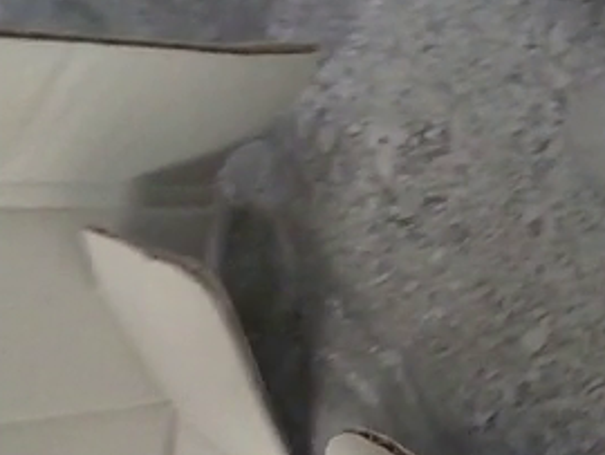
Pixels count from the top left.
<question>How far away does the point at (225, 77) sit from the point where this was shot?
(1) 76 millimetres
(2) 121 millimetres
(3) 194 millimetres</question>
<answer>(2)</answer>
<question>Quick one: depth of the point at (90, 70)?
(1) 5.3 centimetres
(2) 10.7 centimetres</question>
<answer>(2)</answer>
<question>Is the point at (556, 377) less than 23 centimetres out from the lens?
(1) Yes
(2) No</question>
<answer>(1)</answer>
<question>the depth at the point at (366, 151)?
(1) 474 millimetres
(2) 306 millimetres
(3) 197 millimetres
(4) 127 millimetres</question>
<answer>(4)</answer>
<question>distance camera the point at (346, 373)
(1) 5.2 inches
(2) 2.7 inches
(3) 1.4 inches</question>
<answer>(1)</answer>
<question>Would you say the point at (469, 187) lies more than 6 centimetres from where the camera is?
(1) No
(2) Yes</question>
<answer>(2)</answer>
